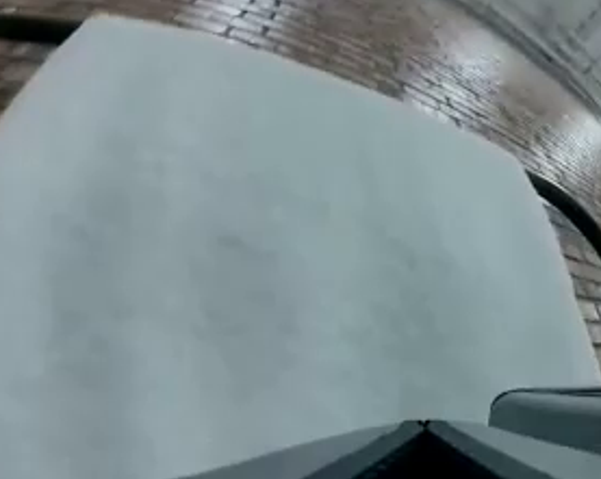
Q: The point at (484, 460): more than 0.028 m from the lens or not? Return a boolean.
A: true
